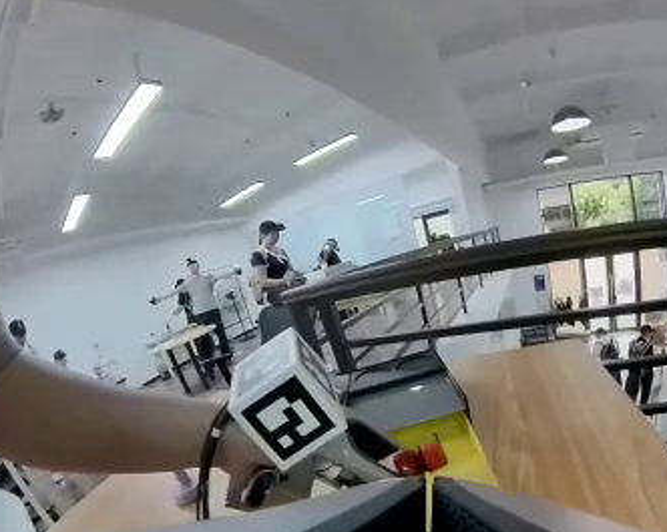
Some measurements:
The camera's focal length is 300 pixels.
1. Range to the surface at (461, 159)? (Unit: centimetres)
461.9 cm, roughly.
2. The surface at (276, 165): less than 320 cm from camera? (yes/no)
no
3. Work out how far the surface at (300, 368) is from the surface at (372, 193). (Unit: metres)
My estimate is 5.991 m.
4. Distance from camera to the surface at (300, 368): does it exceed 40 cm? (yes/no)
no
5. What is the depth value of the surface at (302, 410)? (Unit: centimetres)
It's roughly 21.7 cm from the lens.
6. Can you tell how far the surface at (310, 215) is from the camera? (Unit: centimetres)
Looks like 664.5 cm.
